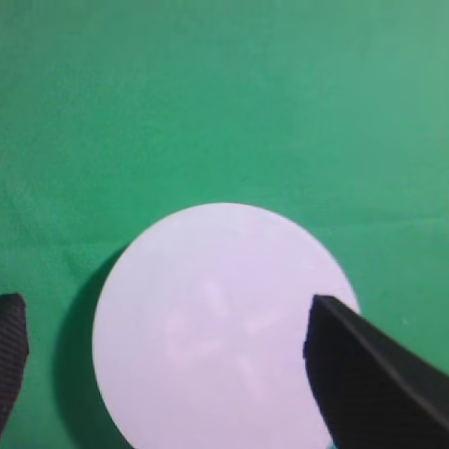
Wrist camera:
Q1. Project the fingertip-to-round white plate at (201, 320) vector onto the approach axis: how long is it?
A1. 7.2 cm

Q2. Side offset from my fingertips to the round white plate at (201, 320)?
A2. right 1.5 cm

